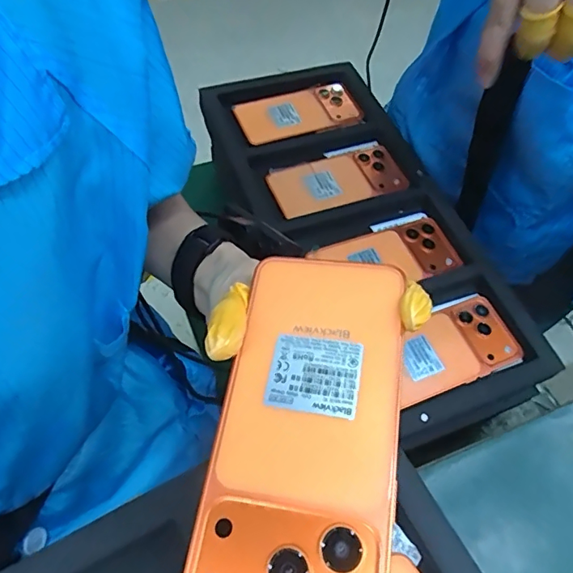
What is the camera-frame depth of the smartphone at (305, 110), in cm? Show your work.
Edge pixels: (239, 126), (353, 100)
Real size across the view ~ 15.4 cm
Apparent size = sqrt((353 - 239)**2 + (126 - 100)**2) = 117 px
Focal length ~ 480 px
Distance from the camera = focal length * real size / apparent size = 480 * 15.4 / 117 = 63.2 cm
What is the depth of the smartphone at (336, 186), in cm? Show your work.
Edge pixels: (274, 197), (397, 165)
Real size across the view ~ 15.5 cm
Apparent size = sqrt((397 - 274)**2 + (197 - 165)**2) = 127 px
Distance from the camera = focal length * real size / apparent size = 480 * 15.5 / 127 = 58.6 cm
